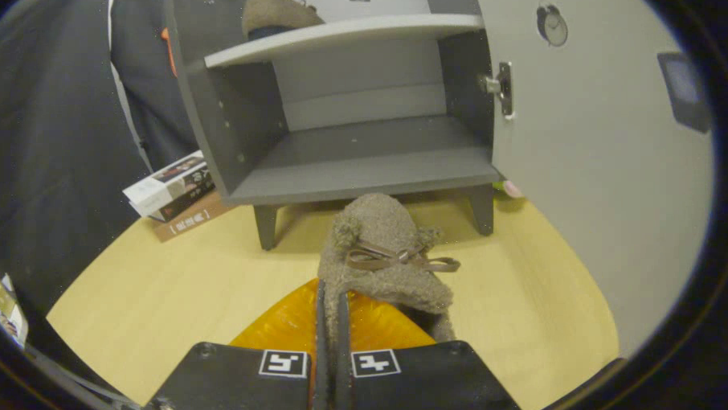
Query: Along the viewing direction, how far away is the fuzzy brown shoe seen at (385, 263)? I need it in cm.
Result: around 14.1 centimeters
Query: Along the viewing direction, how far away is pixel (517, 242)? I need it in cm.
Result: around 32.8 centimeters
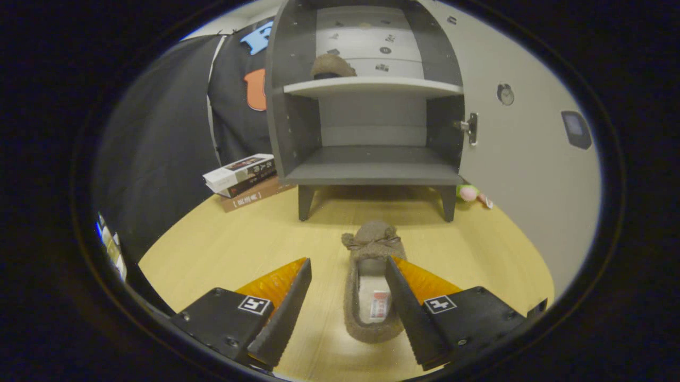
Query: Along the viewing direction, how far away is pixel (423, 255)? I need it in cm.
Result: around 25.5 centimeters
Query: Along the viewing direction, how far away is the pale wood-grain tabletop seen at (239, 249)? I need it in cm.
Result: around 29.1 centimeters
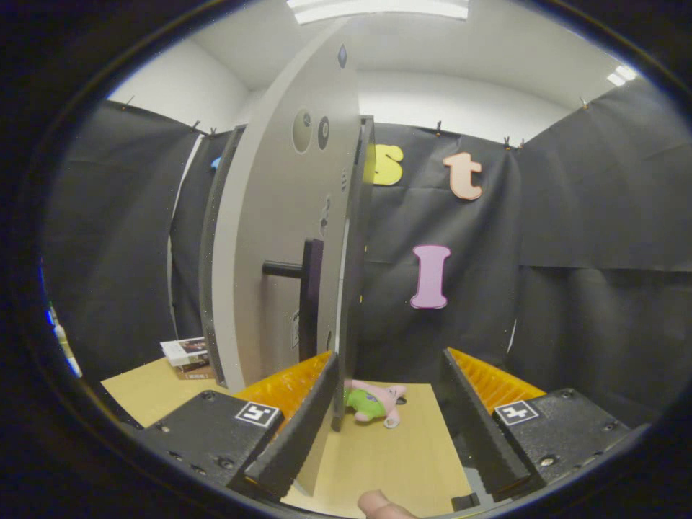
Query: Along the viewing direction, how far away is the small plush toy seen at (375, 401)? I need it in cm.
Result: around 62.8 centimeters
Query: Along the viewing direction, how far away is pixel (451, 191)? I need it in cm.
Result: around 92.0 centimeters
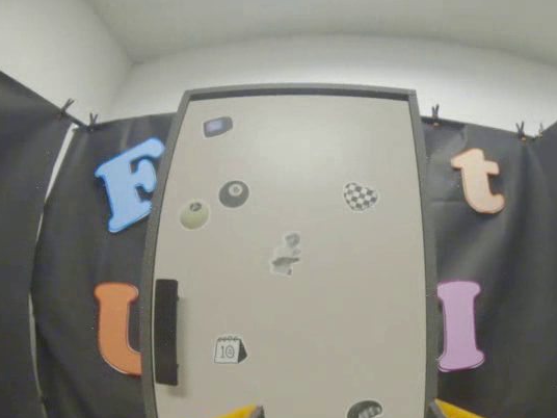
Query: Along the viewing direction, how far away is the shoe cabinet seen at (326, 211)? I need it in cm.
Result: around 46.2 centimeters
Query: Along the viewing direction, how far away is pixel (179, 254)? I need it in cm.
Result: around 46.2 centimeters
